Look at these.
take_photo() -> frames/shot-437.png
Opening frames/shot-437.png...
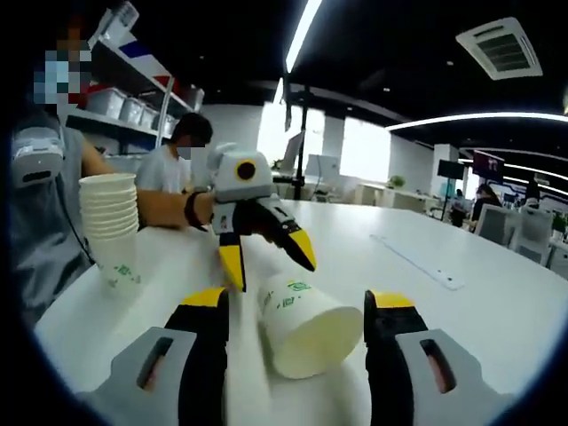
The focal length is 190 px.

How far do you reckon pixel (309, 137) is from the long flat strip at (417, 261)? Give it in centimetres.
491.8

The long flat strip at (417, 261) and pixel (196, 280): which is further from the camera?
long flat strip at (417, 261)

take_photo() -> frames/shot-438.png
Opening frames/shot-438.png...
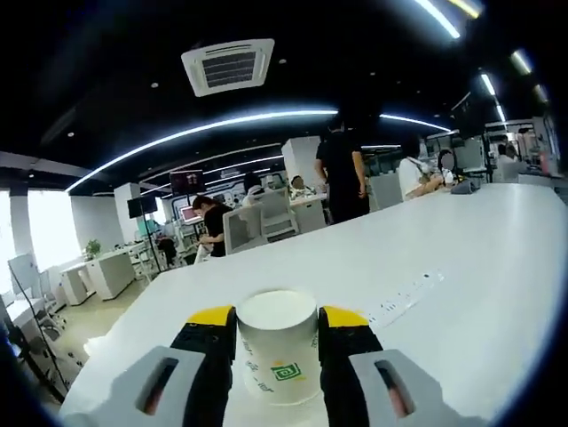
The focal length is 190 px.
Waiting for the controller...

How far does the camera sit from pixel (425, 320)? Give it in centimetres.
17.2

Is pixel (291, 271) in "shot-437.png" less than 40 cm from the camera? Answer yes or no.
Yes.

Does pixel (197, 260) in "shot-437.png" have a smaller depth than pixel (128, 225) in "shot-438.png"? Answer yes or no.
Yes.

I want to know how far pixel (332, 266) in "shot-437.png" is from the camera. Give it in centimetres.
30.4

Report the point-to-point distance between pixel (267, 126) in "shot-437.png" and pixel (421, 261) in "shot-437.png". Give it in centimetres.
509.0

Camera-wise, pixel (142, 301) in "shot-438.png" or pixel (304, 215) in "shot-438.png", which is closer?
pixel (142, 301) in "shot-438.png"

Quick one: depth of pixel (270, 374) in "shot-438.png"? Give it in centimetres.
9.4

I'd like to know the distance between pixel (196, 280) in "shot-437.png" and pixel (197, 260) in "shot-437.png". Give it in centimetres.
5.7

